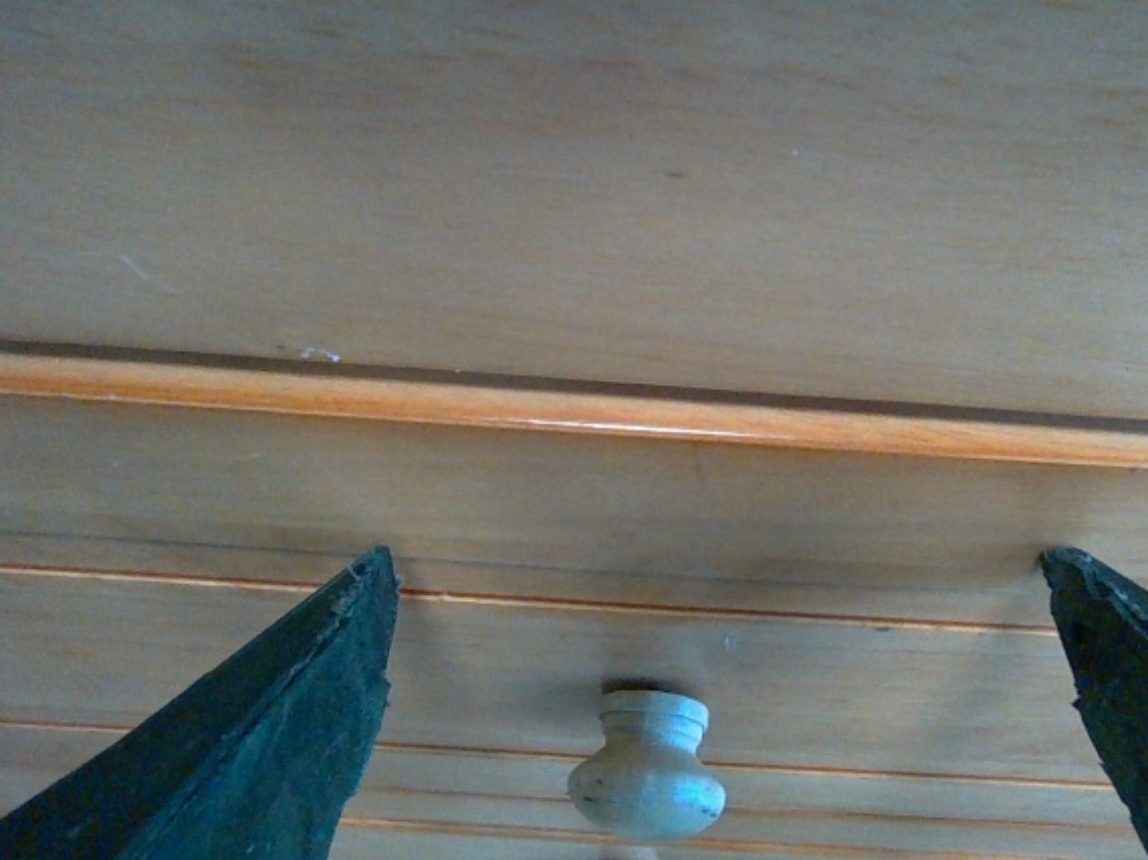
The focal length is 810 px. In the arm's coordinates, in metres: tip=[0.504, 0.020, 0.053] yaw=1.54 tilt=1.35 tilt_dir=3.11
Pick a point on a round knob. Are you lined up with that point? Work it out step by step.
Round knob: at (642, 788)
Going straight down, the gripper lands at: (709, 565)
Offset right in the image ≈ -0.008 m
Offset up in the image ≈ -0.010 m
Image right, in the arm's axes = (cos(yaw), sin(yaw)) = (cos(1.54), sin(1.54)) = (0.031, 1.000)
Image up, in the arm's axes = (-sin(yaw), cos(yaw)) = (-1.000, 0.031)
Move = offset right × image right + offset up × image up = -0.008 × (0.031, 1.000) + (-0.010) × (-1.000, 0.031) = (0.010, -0.008) m
Target = tip + move = (0.504, 0.020) + (0.010, -0.008) = (0.514, 0.012) m
Length of the move = √(0.010² + (-0.008)²) = 0.013 m
Lined up (within 0.02 m)? 0.013 < 0.02, so yes
